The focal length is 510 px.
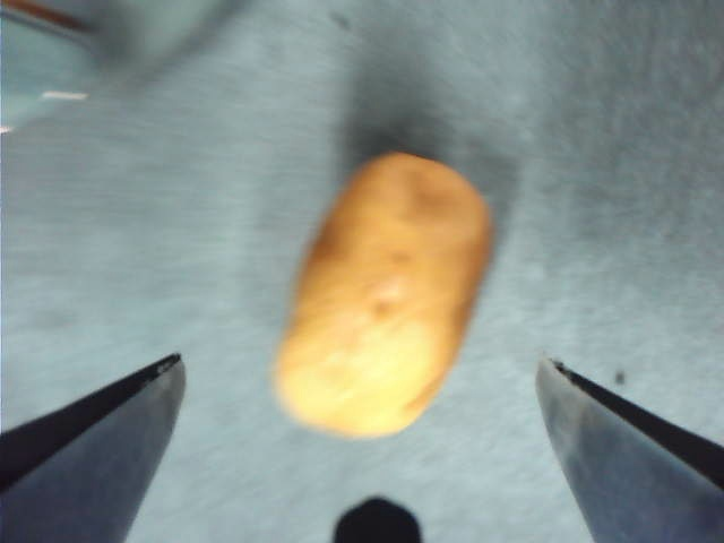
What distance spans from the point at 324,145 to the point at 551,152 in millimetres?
83

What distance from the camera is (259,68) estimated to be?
197 mm

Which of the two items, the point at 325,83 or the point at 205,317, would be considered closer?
the point at 325,83

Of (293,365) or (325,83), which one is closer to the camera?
(293,365)

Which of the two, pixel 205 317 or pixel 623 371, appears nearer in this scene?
pixel 623 371

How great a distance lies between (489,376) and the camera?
0.20m

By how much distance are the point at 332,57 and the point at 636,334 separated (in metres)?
0.15

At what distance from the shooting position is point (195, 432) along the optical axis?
0.740ft

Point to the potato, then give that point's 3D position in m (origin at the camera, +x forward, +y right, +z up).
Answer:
(387, 296), at (0.148, 0.005, -0.008)

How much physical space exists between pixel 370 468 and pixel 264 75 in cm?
16.3

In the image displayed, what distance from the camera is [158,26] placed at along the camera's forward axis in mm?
155

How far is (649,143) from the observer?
174 millimetres

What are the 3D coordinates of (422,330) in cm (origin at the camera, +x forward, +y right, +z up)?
(14.9, 1.5, -1.8)

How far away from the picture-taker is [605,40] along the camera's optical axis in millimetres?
172

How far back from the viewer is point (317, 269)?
157 mm

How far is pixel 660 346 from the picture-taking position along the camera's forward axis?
0.599ft

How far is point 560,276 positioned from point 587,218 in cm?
2.2

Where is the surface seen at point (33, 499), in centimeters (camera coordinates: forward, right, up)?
(7.5, -5.0, -3.4)
